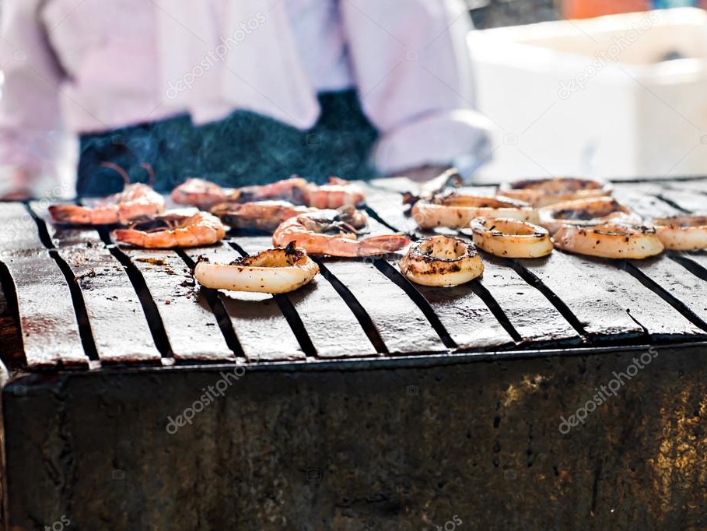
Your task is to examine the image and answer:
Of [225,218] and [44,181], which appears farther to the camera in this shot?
[44,181]

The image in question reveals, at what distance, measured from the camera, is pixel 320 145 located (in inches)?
219

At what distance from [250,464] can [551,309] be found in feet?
3.44

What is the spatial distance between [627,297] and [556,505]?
2.38ft

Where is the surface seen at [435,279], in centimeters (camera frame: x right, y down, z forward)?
(27, 5, 308)

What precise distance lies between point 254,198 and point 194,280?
4.01 ft

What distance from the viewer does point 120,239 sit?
11.8 ft

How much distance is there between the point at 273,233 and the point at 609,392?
1.63 metres

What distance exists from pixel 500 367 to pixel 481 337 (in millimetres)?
102

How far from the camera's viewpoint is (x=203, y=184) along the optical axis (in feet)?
14.4

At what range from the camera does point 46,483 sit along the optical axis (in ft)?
8.14

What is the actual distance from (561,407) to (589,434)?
133 mm

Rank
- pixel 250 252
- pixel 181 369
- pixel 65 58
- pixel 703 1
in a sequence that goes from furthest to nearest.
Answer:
1. pixel 703 1
2. pixel 65 58
3. pixel 250 252
4. pixel 181 369

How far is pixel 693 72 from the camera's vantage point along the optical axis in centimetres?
815

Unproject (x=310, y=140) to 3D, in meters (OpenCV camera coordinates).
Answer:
(-0.25, -0.74, 5.47)

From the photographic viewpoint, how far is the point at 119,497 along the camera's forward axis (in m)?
2.55

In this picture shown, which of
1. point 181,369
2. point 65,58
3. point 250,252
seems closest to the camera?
point 181,369

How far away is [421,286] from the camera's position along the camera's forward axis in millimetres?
3110

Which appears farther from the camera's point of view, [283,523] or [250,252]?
[250,252]

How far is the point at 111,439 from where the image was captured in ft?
8.25

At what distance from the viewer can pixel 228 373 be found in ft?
8.34

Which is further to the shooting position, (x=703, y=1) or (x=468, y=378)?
(x=703, y=1)

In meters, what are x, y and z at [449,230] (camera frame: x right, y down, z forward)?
(0.40, -0.15, 3.90)
